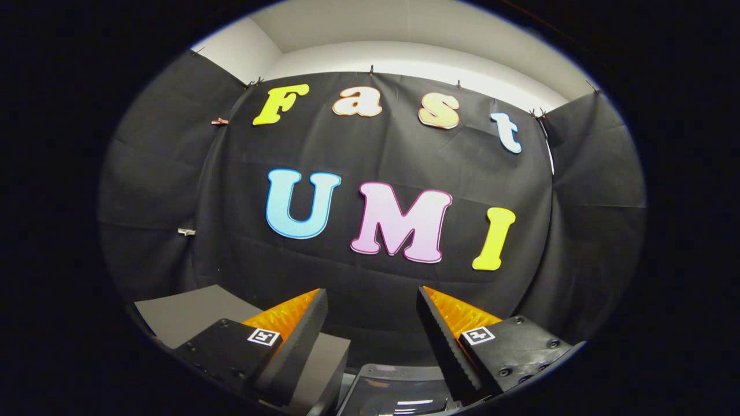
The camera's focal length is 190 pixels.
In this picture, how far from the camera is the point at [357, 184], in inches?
28.7 inches

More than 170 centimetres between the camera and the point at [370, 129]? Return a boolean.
false

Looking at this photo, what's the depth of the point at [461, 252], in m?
0.700 metres

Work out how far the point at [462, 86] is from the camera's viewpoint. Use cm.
73.3 centimetres

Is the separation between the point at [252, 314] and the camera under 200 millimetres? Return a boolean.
false

